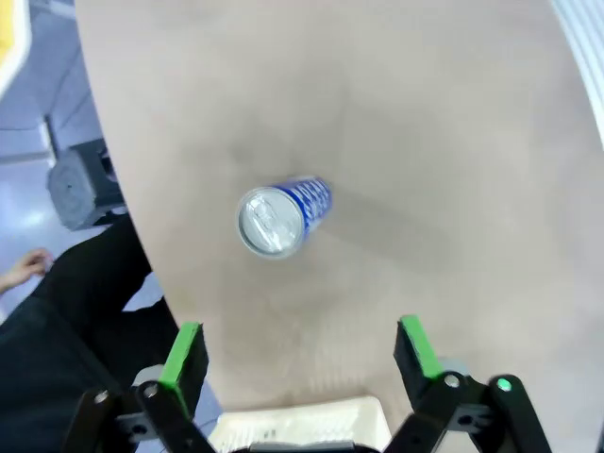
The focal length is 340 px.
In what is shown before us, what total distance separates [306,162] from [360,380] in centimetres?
27.8

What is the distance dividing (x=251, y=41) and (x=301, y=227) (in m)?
0.241

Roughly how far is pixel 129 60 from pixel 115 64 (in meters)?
0.028

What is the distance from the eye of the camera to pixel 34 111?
1.485m

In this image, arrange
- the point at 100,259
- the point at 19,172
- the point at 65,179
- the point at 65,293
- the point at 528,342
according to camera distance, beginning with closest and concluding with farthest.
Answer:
the point at 528,342, the point at 65,293, the point at 100,259, the point at 65,179, the point at 19,172

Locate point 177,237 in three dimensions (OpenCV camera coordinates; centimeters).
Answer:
(-15.7, 0.6, 42.1)

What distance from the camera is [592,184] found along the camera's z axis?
0.933ft

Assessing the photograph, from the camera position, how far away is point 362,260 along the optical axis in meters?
0.371

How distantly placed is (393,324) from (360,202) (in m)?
0.147

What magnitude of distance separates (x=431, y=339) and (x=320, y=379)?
15.3 cm

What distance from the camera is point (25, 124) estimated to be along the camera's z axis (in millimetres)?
1516

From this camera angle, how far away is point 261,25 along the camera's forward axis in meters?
0.336

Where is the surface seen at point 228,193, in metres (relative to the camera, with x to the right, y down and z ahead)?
(-0.083, -0.045, 0.390)

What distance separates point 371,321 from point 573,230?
0.868 ft

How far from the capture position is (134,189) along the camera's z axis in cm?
42.2

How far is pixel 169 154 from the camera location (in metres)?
0.398

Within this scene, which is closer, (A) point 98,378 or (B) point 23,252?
(A) point 98,378

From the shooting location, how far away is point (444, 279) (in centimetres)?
35.4

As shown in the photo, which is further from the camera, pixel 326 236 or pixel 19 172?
pixel 19 172

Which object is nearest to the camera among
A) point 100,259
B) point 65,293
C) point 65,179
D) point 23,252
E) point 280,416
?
point 280,416

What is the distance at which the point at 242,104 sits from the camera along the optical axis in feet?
1.189

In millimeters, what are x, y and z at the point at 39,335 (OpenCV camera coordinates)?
(-492, 193, 490)

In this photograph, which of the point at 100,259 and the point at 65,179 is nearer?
the point at 100,259
